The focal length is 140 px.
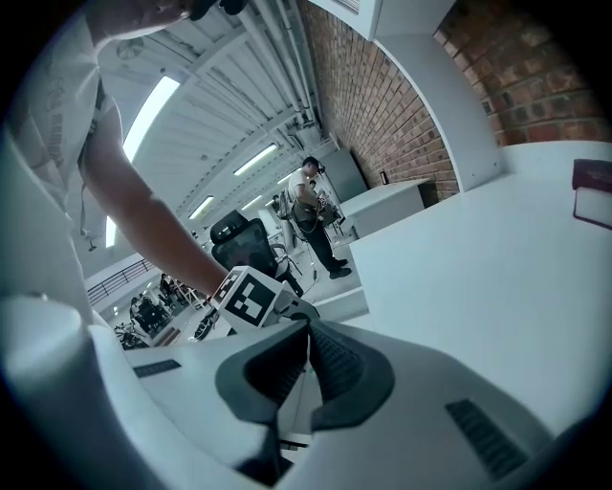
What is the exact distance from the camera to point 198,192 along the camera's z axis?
3.079m

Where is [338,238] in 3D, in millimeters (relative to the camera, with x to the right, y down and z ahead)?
(687, -141, 3075)

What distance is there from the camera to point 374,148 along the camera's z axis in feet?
4.301

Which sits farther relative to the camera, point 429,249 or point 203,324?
point 203,324

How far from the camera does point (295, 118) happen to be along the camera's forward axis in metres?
2.637

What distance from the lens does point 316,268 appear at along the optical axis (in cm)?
241.9

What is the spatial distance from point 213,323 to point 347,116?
370.1cm

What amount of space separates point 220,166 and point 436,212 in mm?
3841

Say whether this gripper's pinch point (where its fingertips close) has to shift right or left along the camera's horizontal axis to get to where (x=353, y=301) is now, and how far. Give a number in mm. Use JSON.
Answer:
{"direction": "right", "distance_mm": 141}

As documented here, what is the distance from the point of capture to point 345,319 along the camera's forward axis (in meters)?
0.409

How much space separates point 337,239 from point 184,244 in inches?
119.18

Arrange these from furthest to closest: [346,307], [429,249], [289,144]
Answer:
[289,144] > [346,307] > [429,249]

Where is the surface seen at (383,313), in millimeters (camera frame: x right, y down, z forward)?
(86, 76, 143)

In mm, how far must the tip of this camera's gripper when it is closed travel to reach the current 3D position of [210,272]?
200

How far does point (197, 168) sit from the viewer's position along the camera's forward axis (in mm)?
2465

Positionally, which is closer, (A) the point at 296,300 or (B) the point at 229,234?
(A) the point at 296,300

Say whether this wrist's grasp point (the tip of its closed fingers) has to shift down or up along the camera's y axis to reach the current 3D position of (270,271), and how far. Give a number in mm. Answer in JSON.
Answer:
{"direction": "down", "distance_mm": 156}

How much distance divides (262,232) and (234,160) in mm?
2772

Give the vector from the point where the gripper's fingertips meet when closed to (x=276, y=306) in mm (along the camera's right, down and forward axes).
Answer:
(-39, 40, 99)

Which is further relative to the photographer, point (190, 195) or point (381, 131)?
point (190, 195)

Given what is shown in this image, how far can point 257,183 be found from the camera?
372.3 cm

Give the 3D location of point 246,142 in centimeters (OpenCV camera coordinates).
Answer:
(-129.8, -220.0, 256.5)

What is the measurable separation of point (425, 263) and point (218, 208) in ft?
15.893

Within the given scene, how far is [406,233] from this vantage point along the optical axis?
0.877 feet

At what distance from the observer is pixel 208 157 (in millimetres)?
2388

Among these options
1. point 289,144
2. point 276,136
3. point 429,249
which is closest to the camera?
point 429,249

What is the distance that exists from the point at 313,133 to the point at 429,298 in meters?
4.150
